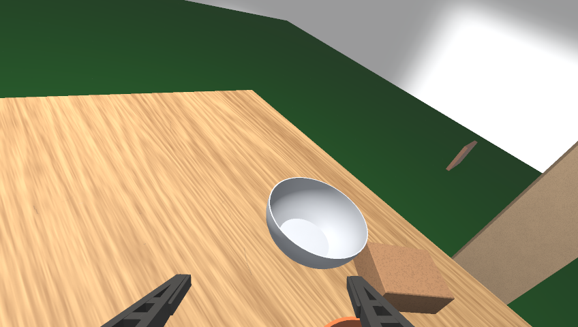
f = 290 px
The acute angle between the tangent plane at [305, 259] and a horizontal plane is 79°.
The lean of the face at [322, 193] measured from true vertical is 13°.
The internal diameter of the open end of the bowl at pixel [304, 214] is 97mm.
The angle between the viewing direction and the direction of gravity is 57°.
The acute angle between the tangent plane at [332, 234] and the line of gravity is 50°.
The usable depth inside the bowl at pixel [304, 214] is 40mm.
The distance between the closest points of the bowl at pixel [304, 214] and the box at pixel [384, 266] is 7mm.
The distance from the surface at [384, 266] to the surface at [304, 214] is 96mm.
